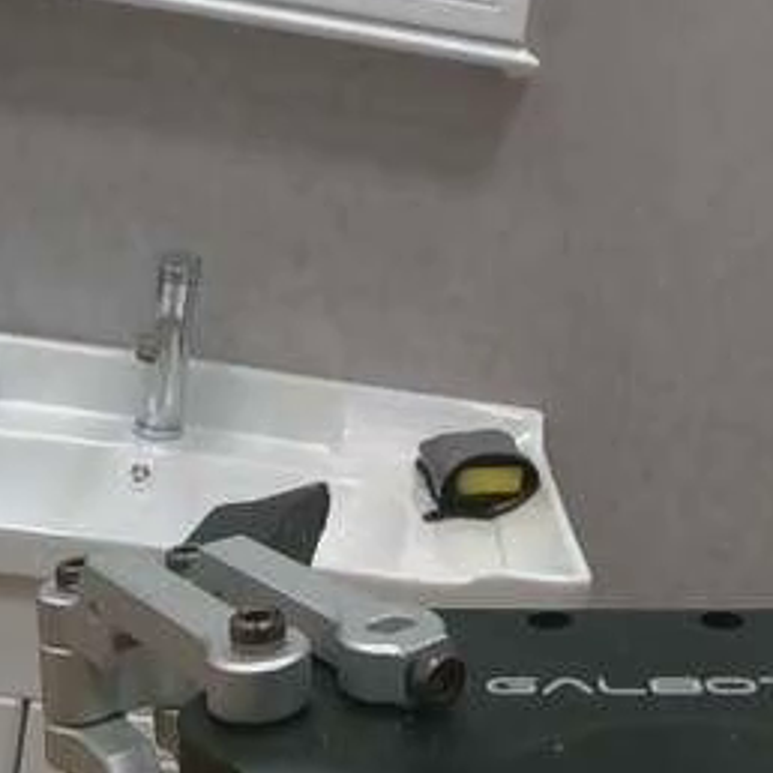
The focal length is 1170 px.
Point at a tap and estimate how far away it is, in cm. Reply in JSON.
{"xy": [166, 343], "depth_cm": 120.7}
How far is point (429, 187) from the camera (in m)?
1.30
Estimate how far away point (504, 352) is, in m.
1.33
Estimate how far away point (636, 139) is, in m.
1.32
